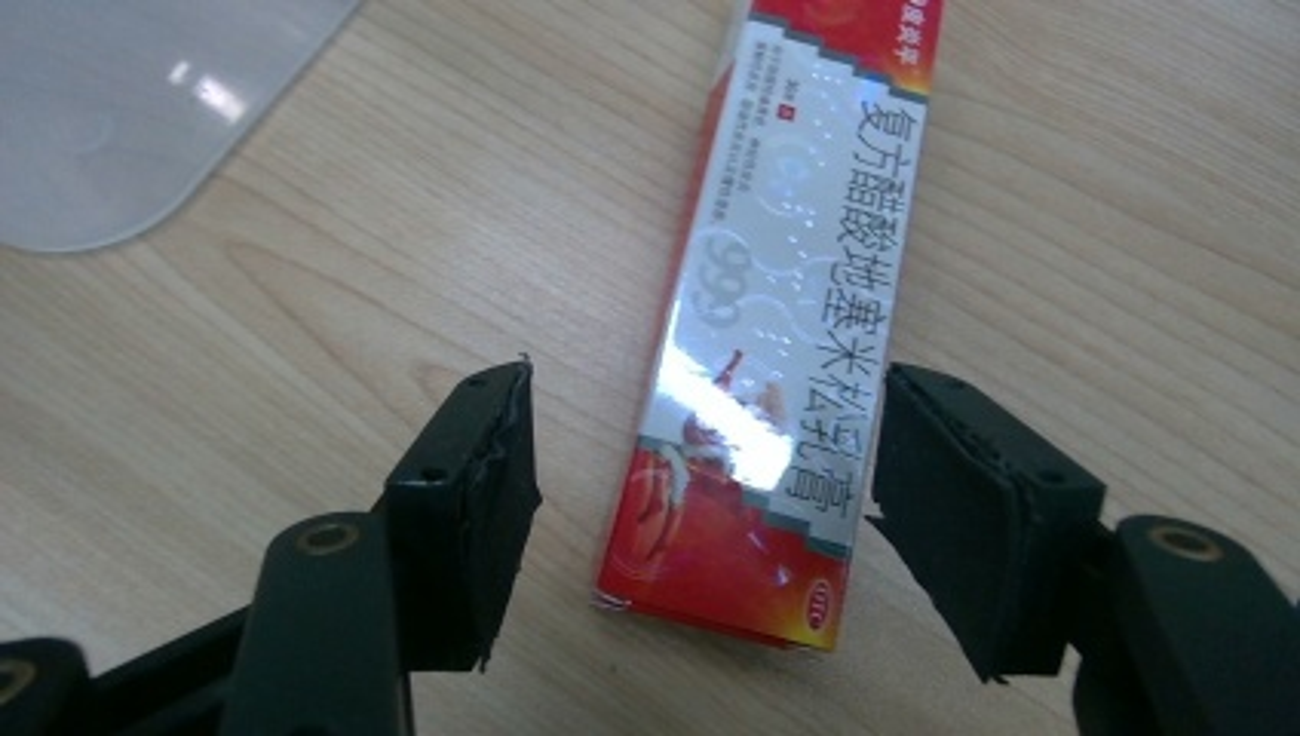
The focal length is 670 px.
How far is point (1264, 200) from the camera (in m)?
0.160
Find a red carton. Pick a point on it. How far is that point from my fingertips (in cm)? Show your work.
Where the fingertips would meet: pixel (701, 406), depth: about 11.2 cm
Red carton: pixel (783, 308), depth: about 12.0 cm
Forward = object depth - fingertip depth = 12.0 - 11.2 = 0.8 cm
Right of the fingertips: about 1.5 cm
Down from the fingertips: about -1.7 cm
Total distance = sqrt(forward^2 + right^2 + down^2) = sqrt(0.8^2 + 1.5^2 + (-1.7)^2) = 2.4 cm
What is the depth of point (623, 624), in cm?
12.9
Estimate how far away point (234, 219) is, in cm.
14.3
